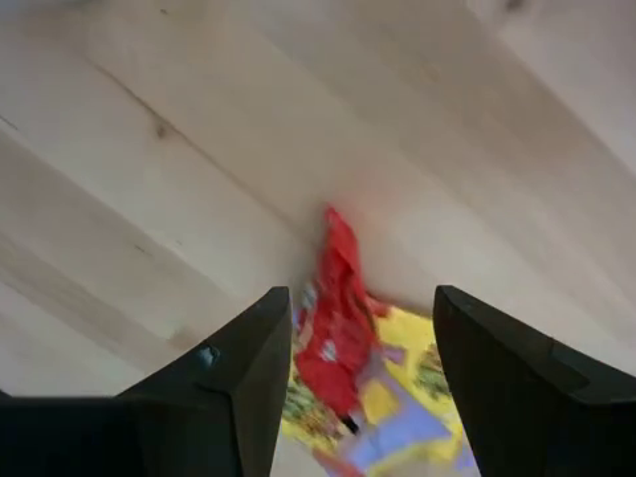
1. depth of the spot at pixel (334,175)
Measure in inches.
6.1in, roughly.
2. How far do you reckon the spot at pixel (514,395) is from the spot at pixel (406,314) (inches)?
My estimate is 3.7in.
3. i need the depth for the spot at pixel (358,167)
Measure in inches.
The depth is 6.0in.
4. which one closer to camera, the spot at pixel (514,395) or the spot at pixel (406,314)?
The spot at pixel (514,395) is closest.
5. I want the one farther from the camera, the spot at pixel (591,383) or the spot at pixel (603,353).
I'd go with the spot at pixel (603,353).
